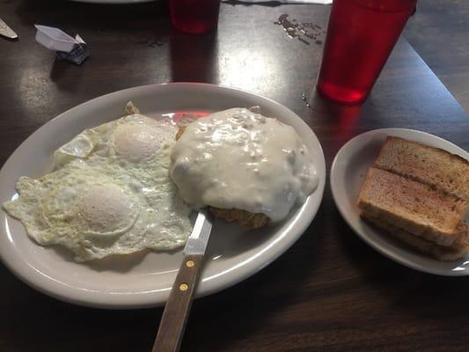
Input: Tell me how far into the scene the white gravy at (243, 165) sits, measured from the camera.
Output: around 43.5cm
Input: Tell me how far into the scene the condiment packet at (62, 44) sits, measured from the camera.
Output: around 58.9cm
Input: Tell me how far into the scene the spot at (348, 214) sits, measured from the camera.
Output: around 44.6cm
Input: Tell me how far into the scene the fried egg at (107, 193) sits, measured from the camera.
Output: around 43.9cm
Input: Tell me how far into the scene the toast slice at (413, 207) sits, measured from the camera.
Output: around 45.5cm
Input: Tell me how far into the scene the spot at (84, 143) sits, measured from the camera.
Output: around 47.9cm
